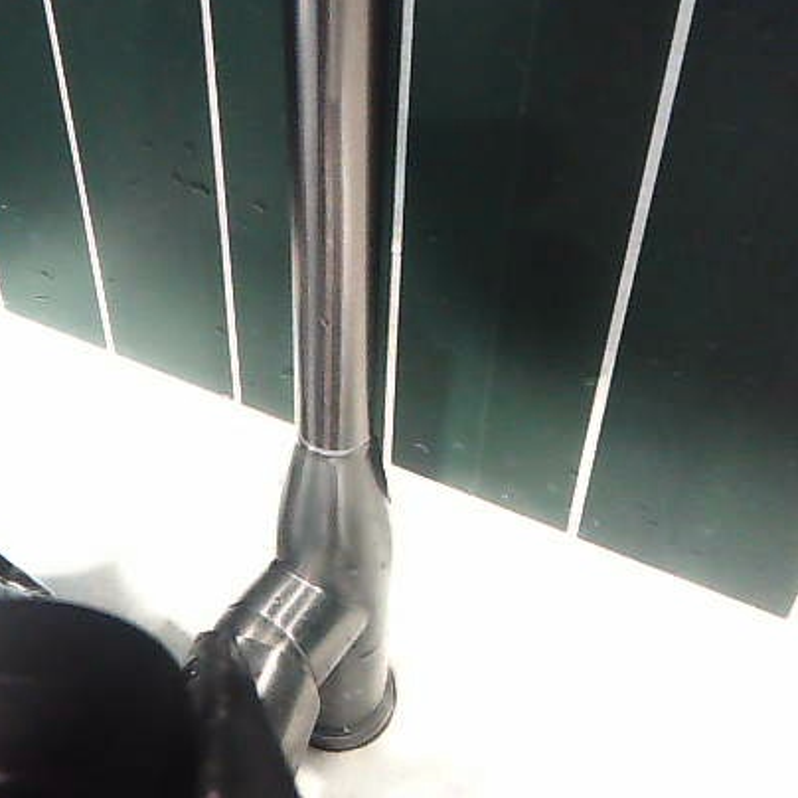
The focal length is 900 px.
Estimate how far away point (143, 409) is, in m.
0.442
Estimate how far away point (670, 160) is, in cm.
25.4
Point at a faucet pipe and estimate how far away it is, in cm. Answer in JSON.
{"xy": [336, 147], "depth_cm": 20.9}
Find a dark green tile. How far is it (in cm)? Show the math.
Position in the image: (520, 147)
Edge pixels: (410, 151), (636, 190)
Span in pixels = sqrt((636 - 410)^2 + (190 - 151)^2) = 229 px
True span: about 7.1 cm
Distance from the camera = focal length * true span / span in pixels = 900 * 7.1 / 229 = 27.9 cm
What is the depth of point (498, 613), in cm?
37.6
